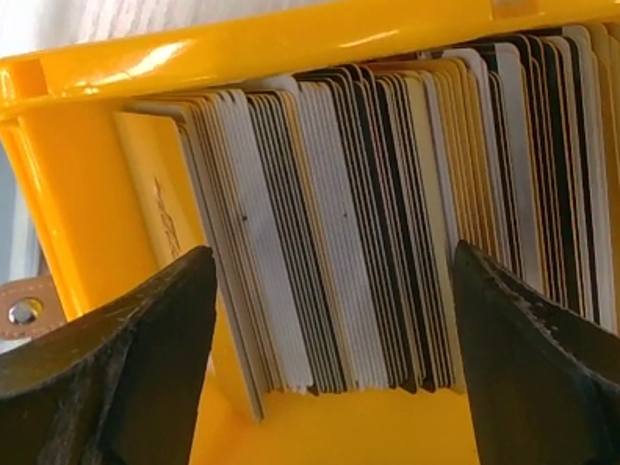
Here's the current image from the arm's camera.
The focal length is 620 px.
the yellow tray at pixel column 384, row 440 offset left or right of the fingertips - right by 0.013 m
